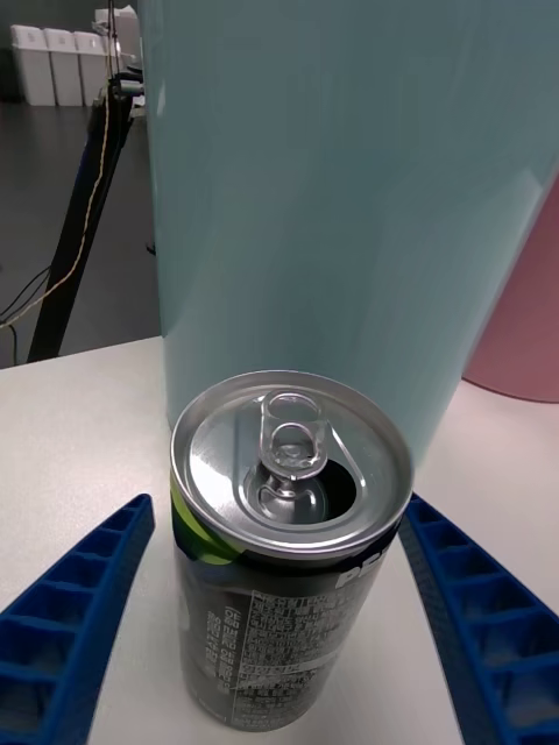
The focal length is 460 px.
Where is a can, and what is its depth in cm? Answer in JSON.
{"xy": [280, 516], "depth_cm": 8.7}
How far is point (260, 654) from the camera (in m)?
0.104
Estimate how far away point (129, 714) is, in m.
0.142
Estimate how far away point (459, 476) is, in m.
0.238
